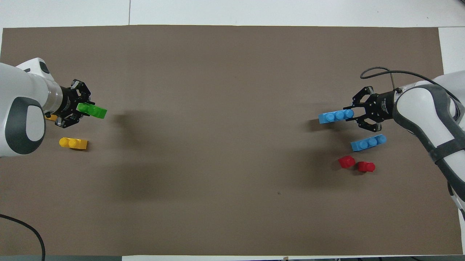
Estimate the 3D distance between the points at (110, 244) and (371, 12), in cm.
121.5
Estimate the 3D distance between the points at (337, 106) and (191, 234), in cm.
65.9
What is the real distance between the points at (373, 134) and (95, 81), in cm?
98.0
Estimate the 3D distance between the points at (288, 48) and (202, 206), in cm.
62.5
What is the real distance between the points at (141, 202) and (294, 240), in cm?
52.3
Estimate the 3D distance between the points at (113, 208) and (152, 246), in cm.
17.8
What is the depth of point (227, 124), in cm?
86.3
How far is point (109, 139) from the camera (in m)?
0.849
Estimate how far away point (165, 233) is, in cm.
81.5
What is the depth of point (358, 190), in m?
0.837
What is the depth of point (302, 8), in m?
0.911
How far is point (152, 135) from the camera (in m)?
0.854
